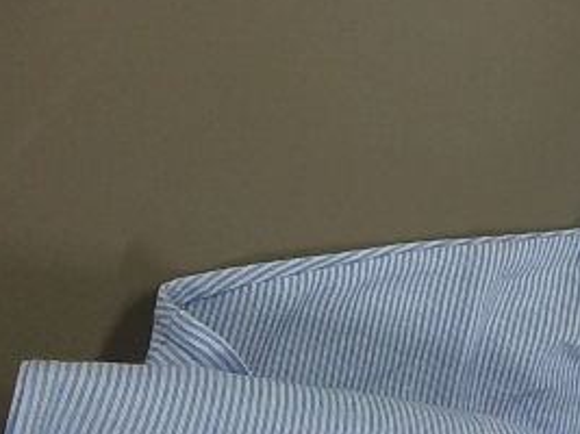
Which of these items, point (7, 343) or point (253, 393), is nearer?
point (253, 393)

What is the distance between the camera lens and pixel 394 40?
34.0 centimetres

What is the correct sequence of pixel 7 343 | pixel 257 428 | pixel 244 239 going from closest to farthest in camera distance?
pixel 257 428 < pixel 7 343 < pixel 244 239

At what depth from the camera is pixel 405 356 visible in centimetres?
34.5

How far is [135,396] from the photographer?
0.869ft

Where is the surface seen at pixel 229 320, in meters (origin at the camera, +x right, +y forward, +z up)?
(-0.018, 0.321, -0.032)

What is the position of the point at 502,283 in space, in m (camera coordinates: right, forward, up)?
(0.075, 0.352, -0.024)

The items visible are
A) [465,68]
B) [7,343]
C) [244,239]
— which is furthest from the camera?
[465,68]

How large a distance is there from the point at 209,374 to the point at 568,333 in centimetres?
14.9

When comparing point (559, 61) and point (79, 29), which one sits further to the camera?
point (559, 61)

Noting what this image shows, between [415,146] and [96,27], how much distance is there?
111 mm

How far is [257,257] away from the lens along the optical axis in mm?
327

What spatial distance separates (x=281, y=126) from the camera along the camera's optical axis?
32.7 centimetres

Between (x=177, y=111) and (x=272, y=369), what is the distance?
8.7 centimetres

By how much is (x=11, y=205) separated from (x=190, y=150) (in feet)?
0.175

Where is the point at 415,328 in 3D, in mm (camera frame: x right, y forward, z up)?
(43, 345, -38)

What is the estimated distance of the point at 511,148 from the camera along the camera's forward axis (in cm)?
35.7

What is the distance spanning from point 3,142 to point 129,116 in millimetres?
36

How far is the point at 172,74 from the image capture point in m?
0.316

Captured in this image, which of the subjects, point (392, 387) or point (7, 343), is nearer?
point (7, 343)

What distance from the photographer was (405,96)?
34.2 cm

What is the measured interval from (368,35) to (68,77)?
97 mm

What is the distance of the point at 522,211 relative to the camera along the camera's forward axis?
1.178 feet
